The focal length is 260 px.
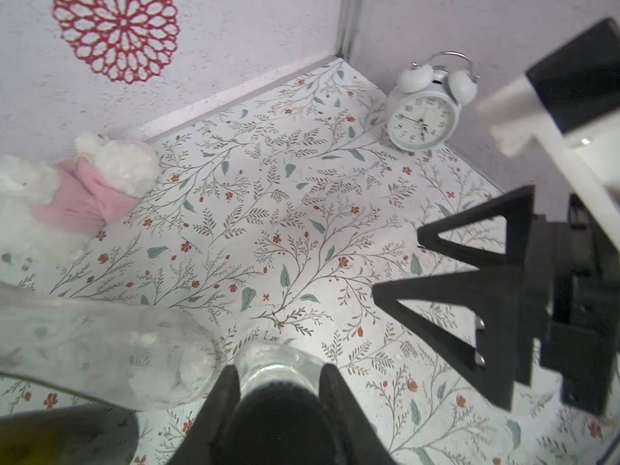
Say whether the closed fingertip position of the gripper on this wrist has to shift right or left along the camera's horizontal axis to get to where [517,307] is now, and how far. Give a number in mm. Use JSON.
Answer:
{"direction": "right", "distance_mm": 95}

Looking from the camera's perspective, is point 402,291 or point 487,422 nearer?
point 402,291

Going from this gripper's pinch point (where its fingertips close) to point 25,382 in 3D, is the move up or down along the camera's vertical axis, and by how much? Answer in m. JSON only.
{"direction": "down", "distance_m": 0.126}

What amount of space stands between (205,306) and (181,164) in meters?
0.25

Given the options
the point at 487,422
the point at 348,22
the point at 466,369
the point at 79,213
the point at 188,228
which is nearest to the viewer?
the point at 466,369

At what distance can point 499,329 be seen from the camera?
123 mm

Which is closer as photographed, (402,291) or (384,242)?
(402,291)

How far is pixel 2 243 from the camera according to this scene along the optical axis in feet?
0.88

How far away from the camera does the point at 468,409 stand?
12.83 inches

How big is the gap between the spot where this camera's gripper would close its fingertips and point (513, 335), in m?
0.10

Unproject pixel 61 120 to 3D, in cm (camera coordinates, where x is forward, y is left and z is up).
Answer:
(38.3, 41.0, 17.3)

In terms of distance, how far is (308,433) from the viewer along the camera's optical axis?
0.232 ft

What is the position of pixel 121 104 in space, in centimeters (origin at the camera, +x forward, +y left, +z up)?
(42.6, 33.5, 21.3)

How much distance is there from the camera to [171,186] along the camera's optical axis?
1.393ft

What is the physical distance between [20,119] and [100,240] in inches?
8.26

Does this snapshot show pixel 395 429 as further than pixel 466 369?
Yes

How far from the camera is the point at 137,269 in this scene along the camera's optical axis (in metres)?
0.36

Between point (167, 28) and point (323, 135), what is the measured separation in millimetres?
308

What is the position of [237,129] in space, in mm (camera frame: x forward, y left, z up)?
(492, 144, 189)

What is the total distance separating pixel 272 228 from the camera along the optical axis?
40.5 centimetres

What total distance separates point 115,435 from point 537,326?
0.34 meters

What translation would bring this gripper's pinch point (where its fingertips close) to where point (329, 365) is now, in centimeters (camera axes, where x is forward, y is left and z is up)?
(-0.1, -1.7, 0.5)

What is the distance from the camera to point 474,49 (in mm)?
463

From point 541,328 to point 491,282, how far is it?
2.3 centimetres

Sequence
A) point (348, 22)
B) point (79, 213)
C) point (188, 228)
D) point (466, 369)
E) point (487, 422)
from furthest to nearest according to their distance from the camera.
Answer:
1. point (348, 22)
2. point (188, 228)
3. point (487, 422)
4. point (79, 213)
5. point (466, 369)

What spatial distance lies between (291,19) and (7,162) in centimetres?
52.4

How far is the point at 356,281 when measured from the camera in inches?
14.92
